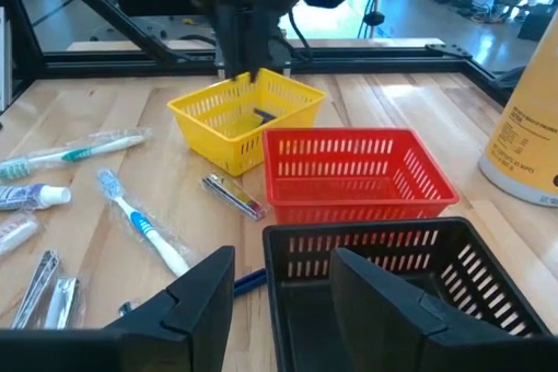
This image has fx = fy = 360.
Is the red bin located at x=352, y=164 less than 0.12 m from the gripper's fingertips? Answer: Nope
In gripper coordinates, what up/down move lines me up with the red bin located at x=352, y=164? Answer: Down 0.042 m
